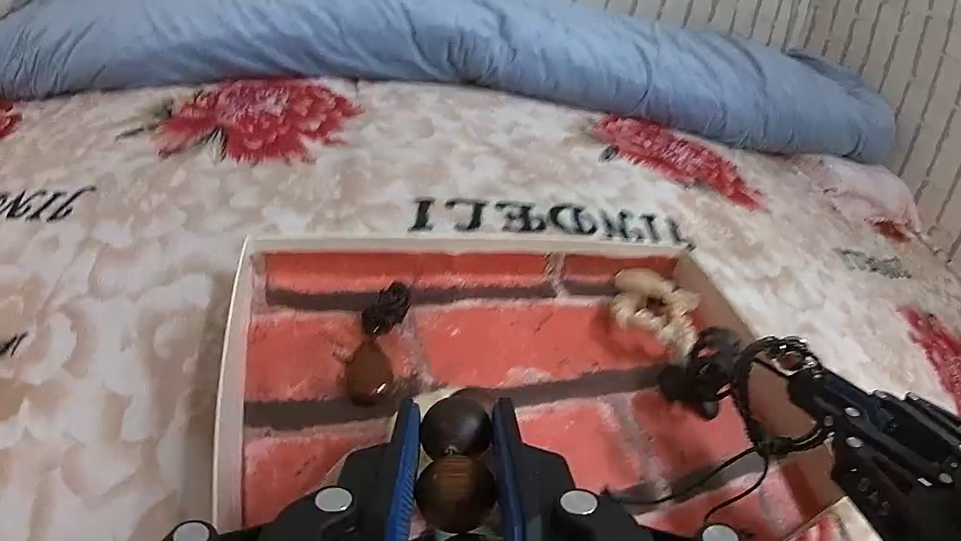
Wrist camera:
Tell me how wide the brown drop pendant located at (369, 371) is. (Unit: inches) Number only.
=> 1.0
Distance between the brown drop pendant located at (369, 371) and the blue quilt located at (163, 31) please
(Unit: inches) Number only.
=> 24.8
